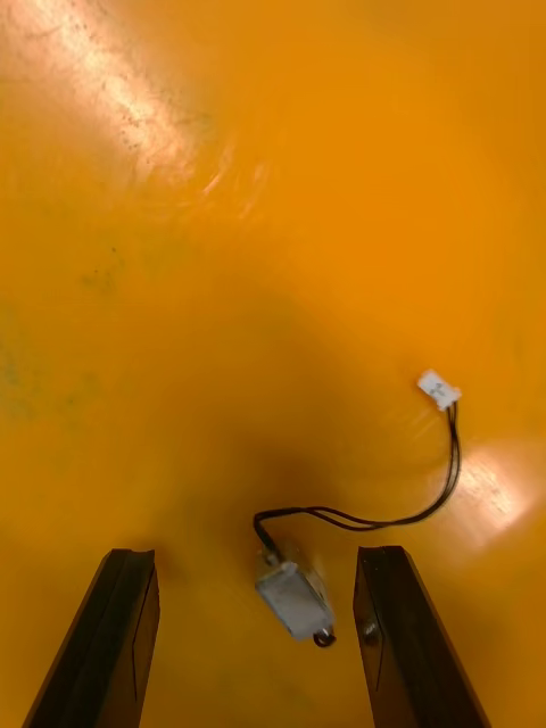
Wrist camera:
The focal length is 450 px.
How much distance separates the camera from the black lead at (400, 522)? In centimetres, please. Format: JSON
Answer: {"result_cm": 11.5}
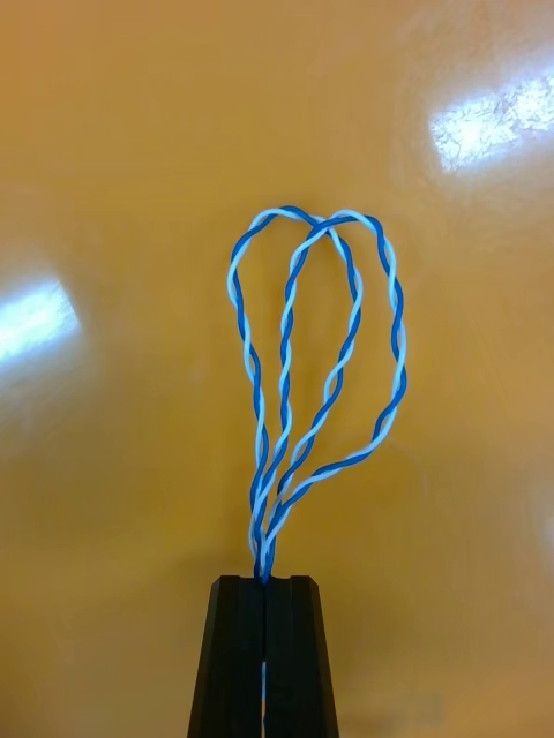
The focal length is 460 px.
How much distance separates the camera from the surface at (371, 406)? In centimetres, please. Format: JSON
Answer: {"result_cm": 10.7}
